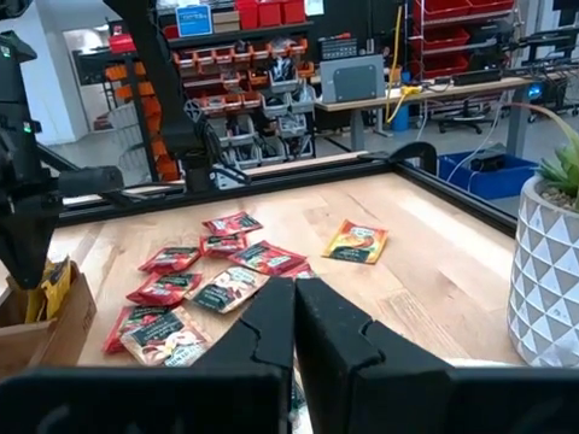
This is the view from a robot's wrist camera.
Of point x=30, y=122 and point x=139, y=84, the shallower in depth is point x=30, y=122.
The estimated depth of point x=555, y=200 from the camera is 0.281 m.
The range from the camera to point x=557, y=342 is 0.264 m.
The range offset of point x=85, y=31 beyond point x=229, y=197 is 3.496 m.
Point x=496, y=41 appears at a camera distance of 3.638 m.
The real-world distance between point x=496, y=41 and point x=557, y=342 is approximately 4.105 m.
